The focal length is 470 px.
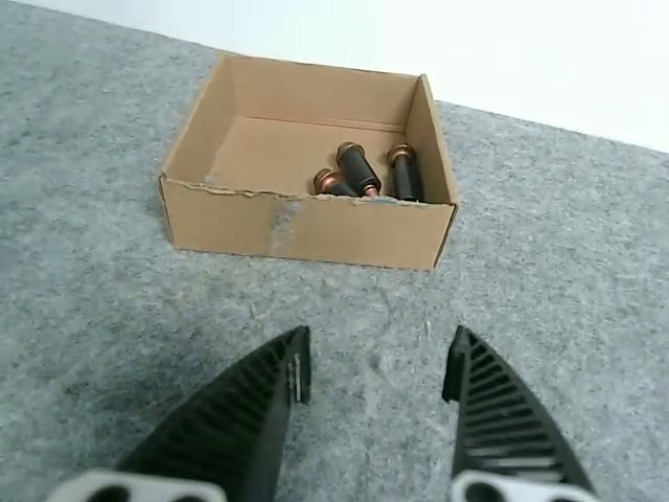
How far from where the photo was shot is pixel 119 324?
226 millimetres

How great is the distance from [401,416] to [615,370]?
11.6 cm

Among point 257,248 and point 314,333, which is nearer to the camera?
point 314,333

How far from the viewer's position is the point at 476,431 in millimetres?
89

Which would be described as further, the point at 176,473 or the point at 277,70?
the point at 277,70

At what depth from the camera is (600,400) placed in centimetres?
22.6

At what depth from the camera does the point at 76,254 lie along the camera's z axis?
0.254 meters

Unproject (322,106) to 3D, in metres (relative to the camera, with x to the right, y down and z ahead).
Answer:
(-0.019, -0.111, 0.361)

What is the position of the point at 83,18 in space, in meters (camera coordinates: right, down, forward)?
(-0.264, -0.234, 0.472)

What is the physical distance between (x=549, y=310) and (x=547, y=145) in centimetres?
18.3

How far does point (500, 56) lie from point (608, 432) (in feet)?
1.003

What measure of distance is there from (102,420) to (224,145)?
0.203 metres

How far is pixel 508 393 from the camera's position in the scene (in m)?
0.099

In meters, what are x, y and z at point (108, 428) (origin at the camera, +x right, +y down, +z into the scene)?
(-0.097, 0.072, 0.192)

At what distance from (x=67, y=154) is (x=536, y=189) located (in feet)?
1.070

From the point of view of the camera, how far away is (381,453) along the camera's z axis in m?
0.196

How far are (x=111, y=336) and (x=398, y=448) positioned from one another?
0.461 feet

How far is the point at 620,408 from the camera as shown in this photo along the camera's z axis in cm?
22.4

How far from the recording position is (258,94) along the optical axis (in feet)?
1.158

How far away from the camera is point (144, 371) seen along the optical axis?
0.690 ft

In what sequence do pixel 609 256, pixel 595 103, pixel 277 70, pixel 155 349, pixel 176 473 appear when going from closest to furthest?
pixel 176 473, pixel 155 349, pixel 609 256, pixel 277 70, pixel 595 103

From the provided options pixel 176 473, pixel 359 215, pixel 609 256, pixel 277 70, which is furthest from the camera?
pixel 277 70
